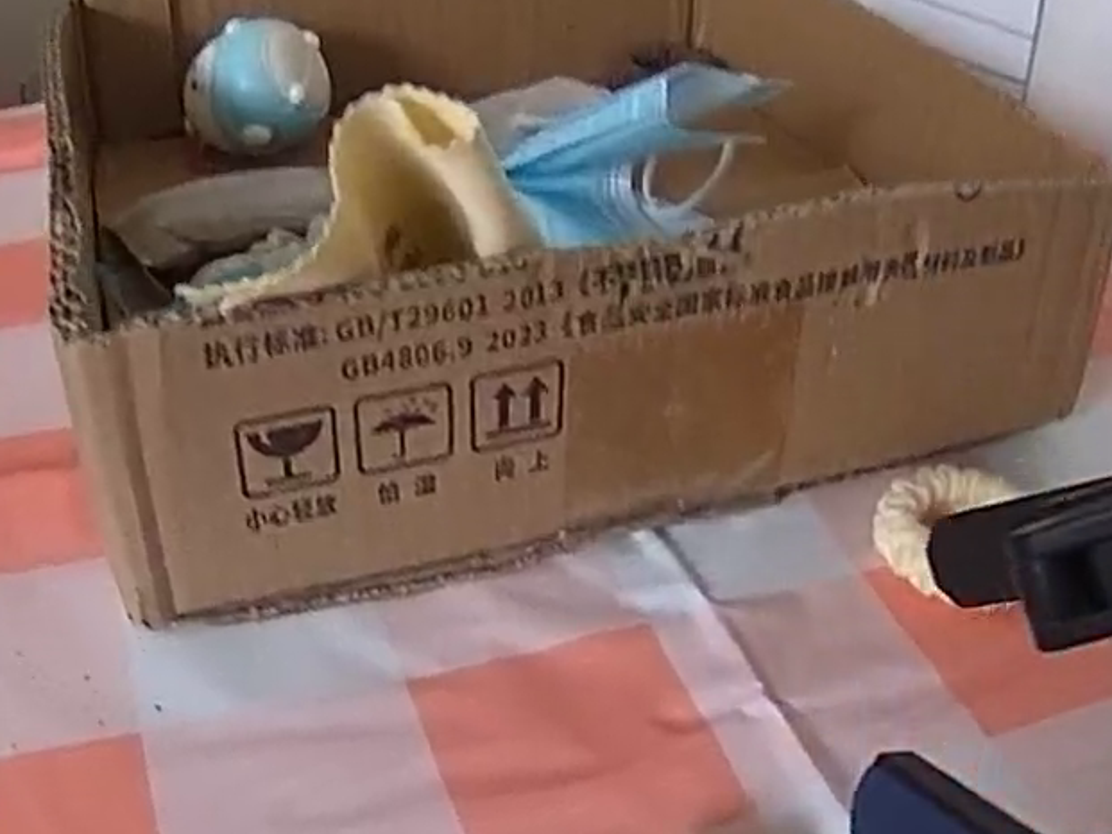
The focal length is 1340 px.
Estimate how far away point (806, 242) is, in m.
0.270
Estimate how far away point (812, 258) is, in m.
0.273
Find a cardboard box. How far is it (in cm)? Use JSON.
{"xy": [409, 428], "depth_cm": 26.9}
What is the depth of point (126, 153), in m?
0.453
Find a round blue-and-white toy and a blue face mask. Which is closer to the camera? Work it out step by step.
Round blue-and-white toy: pixel (258, 88), depth ≈ 41.7 cm
Blue face mask: pixel (577, 169), depth ≈ 36.9 cm
Comparison: 36.9 < 41.7
Closer to the camera: blue face mask
